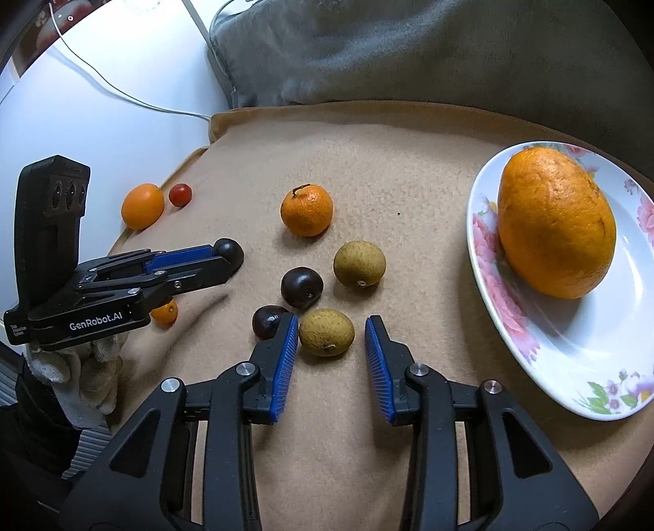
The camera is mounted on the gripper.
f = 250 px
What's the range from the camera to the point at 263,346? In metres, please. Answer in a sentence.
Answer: The point at 263,346 appears at a camera distance of 0.094 m.
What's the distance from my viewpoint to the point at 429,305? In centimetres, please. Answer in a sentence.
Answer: The camera is separated from the point at 429,305 by 12.3 cm.
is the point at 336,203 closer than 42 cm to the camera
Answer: Yes.
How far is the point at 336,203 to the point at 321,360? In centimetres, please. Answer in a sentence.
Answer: In the real scene, the point at 336,203 and the point at 321,360 are separated by 11.5 cm, point to point.
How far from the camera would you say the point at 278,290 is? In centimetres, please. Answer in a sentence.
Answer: The point at 278,290 is at a depth of 16.2 cm.
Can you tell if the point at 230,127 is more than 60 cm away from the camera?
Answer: No.
